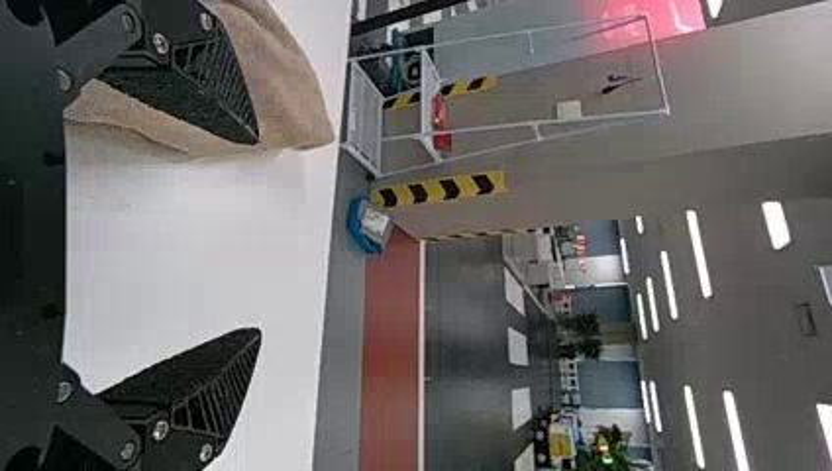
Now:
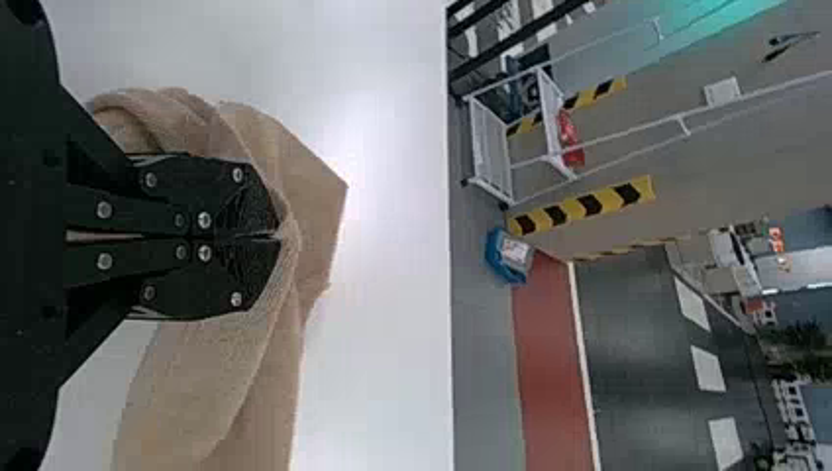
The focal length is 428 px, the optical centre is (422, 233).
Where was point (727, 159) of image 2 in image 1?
[564, 168]
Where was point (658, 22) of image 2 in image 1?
[531, 35]
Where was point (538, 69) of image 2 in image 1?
[422, 50]
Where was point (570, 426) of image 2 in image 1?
[402, 391]
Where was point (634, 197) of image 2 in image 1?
[489, 187]
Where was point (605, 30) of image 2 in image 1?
[485, 30]
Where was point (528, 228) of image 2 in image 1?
[391, 202]
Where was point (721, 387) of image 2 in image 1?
[524, 362]
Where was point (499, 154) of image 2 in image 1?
[373, 124]
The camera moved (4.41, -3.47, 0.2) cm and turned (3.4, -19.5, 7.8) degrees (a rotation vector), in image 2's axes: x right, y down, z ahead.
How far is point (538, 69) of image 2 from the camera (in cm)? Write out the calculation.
Match in image 1: (422, 50)
Lens distortion: small
Corrected for the turn = (422, 50) rotated by (-3.4, 19.5, -7.8) degrees = (547, 63)
Shift in x = 547 - 538 = 9 px, too small to triangulate
Estimated depth ≈ 218.8 cm
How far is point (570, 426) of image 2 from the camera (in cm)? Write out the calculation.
Match in image 1: (402, 391)
Lens distortion: small
Corrected for the turn = (402, 391) rotated by (-3.4, 19.5, -7.8) degrees = (578, 421)
Shift in x = 578 - 570 = 8 px, too small to triangulate
Estimated depth ≈ 251.1 cm
